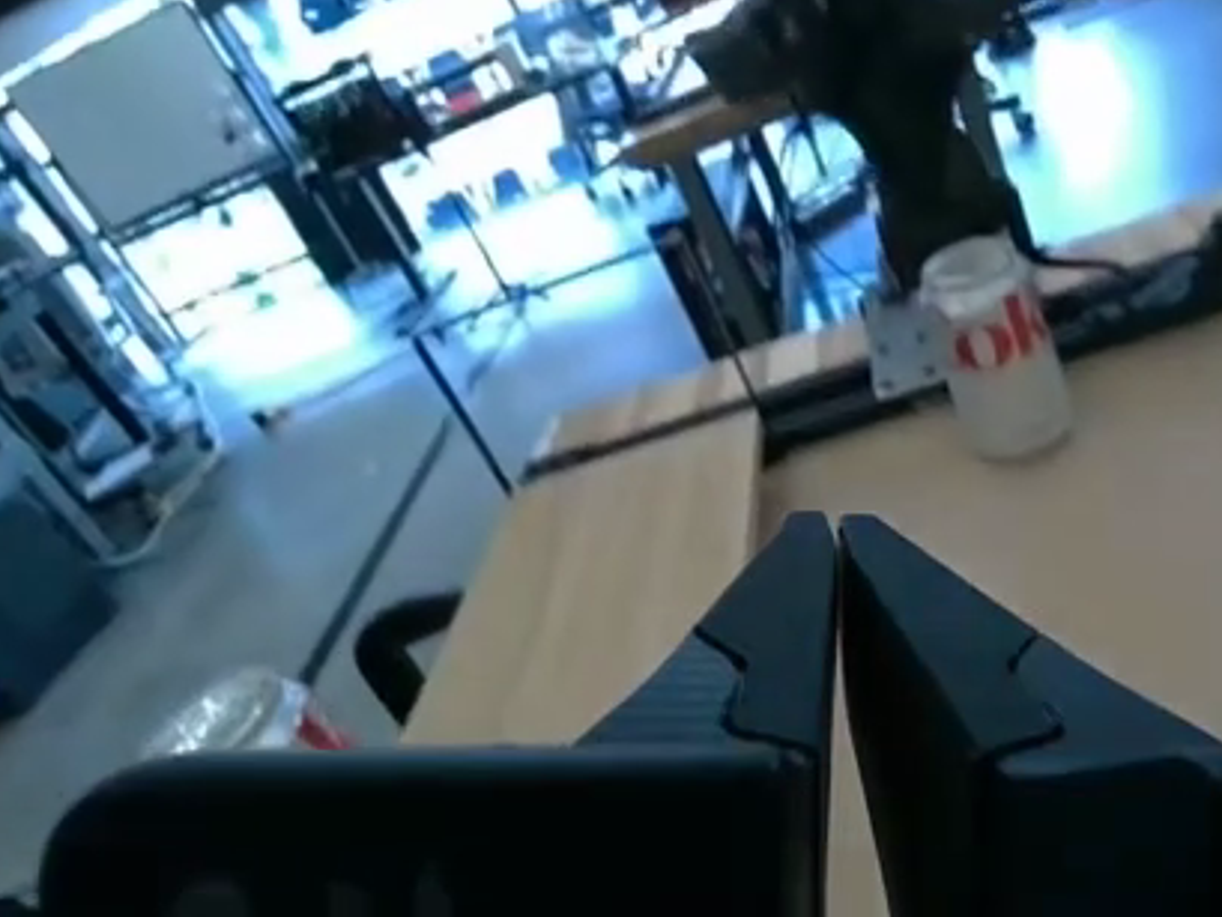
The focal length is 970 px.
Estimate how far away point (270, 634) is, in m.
2.360
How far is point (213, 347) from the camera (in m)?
4.081
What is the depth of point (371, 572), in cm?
244.6
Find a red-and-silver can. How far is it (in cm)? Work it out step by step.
Pixel: (975, 279)
Endpoints: (963, 240), (1027, 452)
Apparent span = sqrt((1027 - 963)^2 + (452 - 240)^2) = 221 px
Actual span ≈ 13.1 cm
Depth = focal length * actual span / apparent span = 970 * 13.1 / 221 = 57.5 cm
